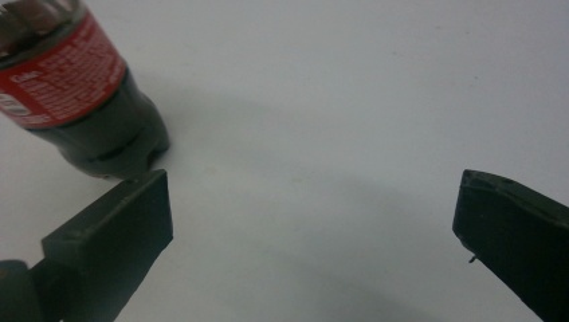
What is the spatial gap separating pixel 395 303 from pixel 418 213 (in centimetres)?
5.2

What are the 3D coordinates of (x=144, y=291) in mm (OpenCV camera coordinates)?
(-76, 72, 158)

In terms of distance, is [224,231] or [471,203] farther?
[224,231]

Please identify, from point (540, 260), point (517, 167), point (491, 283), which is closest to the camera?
point (540, 260)

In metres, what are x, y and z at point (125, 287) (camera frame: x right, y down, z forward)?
(-0.038, 0.031, 0.070)

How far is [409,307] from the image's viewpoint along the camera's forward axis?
142mm

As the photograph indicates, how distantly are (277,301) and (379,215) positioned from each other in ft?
0.24

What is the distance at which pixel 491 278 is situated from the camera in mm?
146

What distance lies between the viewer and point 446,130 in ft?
0.65

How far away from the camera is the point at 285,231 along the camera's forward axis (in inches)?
6.70

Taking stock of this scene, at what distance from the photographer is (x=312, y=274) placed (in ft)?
0.51

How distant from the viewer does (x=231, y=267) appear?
0.529 ft

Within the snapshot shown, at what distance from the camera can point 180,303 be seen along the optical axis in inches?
6.02

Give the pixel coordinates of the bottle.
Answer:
(79,101)

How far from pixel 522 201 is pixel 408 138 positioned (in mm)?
135

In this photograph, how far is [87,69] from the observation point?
5.78 inches

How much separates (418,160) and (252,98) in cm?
13.0

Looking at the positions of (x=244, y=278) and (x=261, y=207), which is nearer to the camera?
(x=244, y=278)
